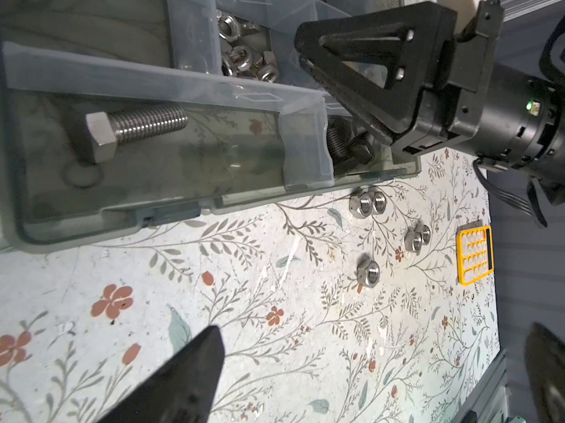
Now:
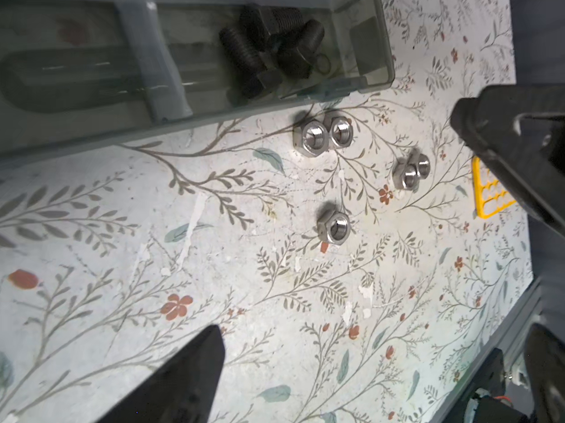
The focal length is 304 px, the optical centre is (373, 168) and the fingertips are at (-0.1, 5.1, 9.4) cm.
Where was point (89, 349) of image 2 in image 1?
[227, 337]
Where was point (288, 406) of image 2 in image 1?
[326, 419]
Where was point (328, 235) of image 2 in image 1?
[366, 278]
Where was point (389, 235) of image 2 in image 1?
[399, 287]
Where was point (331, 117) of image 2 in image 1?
[374, 192]
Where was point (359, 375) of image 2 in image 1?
[373, 407]
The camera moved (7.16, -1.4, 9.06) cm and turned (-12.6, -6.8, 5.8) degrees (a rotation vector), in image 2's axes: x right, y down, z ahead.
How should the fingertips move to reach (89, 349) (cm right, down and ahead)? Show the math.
Same point in image 1: (227, 337)
Lens distortion: small
Corrected for the turn = (227, 337) rotated by (12.6, 6.8, -5.8) degrees = (292, 263)
Shift in x = 292 - 89 = 203 px
Pixels from centre = 292 - 373 = -81 px
Depth = (focal length * move right - pixels from centre * move ahead) / shift = (304 * 7.16 - (-81) * 9.06) / 203 = (2176.64 - (-733.86)) / 203 = 2910.5 / 203 = 14.3 cm
Right of the camera ~ -13.4 cm
Down from the camera ~ 8.0 cm
From the fingertips = (right, down, depth) - fingertips = (-13.4, 8.0, 14.3) - (-0.1, 5.1, 9.4) = (-13.3, 2.9, 4.9) cm
Would closing now pinch that exact spot? no
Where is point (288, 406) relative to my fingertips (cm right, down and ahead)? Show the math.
Same point in image 1: (326, 419)
Lens distortion: small
Corrected for the turn = (326, 419) rotated by (12.6, 6.8, -5.8) degrees = (385, 323)
Shift in x = 385 - 288 = 97 px
Pixels from centre = 385 - 373 = 12 px
Depth = (focal length * move right - pixels from centre * move ahead) / shift = (304 * 7.16 - 12 * 9.06) / 97 = (2176.64 - 108.72) / 97 = 2067.92 / 97 = 21.3 cm
Right of the camera ~ -6.0 cm
Down from the camera ~ 15.6 cm
From the fingertips = (right, down, depth) - fingertips = (-6.0, 15.6, 21.3) - (-0.1, 5.1, 9.4) = (-5.9, 10.5, 11.9) cm
Would closing now pinch that exact spot? no
